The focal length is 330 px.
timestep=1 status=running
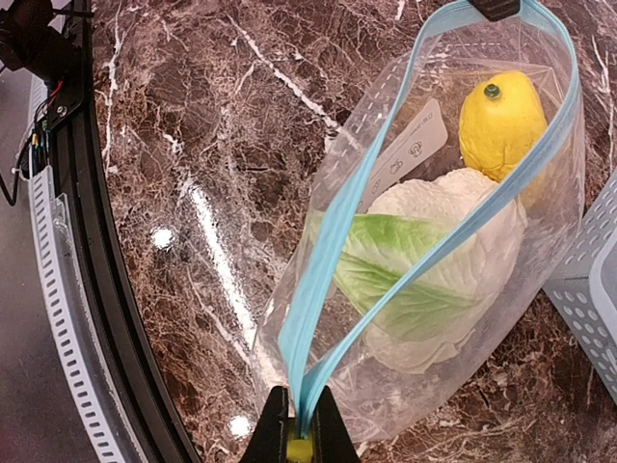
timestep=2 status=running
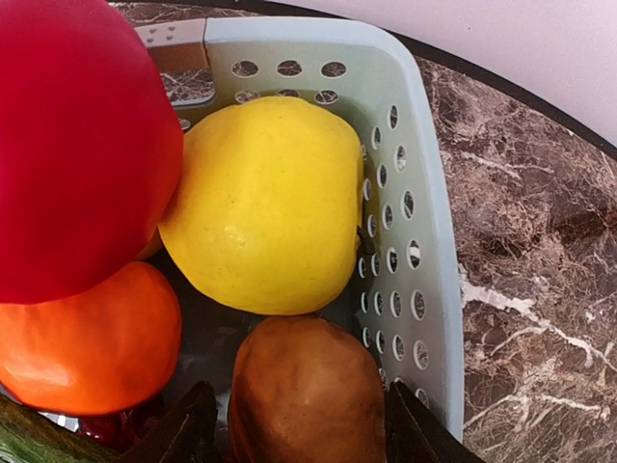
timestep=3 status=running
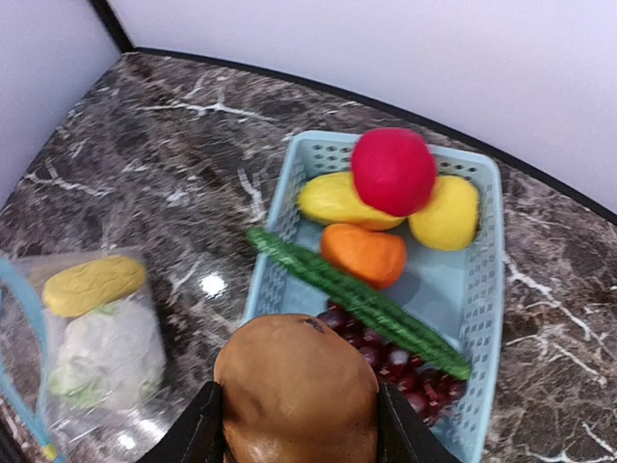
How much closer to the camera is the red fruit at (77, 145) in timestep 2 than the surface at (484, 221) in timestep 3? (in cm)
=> 24.1 cm
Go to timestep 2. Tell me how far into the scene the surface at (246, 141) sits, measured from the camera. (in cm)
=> about 8.6 cm
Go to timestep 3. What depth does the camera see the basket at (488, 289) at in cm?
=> about 25.8 cm
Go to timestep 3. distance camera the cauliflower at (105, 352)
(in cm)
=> about 25.6 cm
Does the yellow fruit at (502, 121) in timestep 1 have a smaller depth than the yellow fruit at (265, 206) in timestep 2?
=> no
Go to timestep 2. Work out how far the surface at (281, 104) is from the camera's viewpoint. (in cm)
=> about 9.3 cm
